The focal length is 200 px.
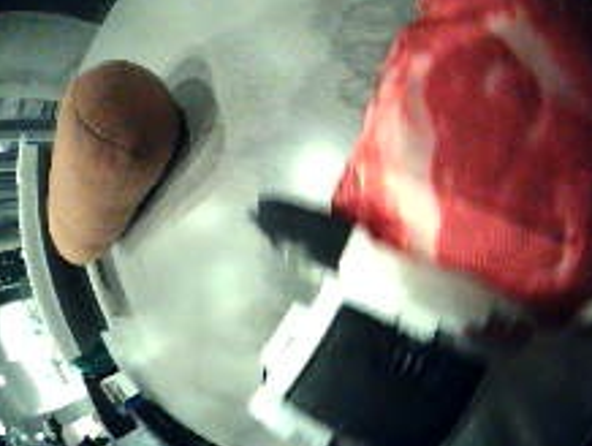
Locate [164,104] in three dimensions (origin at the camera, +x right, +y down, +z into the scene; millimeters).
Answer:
(-67, -58, 81)

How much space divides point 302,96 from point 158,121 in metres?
0.071

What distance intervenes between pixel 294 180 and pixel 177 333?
0.596 ft

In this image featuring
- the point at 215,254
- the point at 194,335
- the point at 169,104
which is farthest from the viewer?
the point at 194,335

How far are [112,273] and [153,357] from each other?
0.134 m

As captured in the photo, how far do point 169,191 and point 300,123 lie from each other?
106 millimetres

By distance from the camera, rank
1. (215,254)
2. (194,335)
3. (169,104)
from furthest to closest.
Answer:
(194,335) > (215,254) > (169,104)

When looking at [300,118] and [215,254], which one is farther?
[215,254]

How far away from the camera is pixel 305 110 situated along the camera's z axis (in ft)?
0.268

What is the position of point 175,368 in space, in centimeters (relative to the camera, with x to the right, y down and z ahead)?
(-14.3, 17.8, 19.3)

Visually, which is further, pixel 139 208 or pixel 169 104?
pixel 139 208

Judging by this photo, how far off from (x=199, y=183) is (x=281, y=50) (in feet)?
0.288

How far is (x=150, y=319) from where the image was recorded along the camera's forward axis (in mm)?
190

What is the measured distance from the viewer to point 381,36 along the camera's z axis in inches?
2.40

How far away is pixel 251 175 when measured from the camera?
0.099 m

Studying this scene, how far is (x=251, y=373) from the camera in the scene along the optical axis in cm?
13.0

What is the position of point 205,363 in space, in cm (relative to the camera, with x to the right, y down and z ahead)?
(-8.0, 12.7, 15.5)

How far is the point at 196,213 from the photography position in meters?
0.121

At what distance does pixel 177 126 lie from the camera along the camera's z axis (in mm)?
100

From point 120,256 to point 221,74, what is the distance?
0.237m

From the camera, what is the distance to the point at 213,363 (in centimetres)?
14.8

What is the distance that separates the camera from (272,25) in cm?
7.8

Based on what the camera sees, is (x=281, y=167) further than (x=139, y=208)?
No
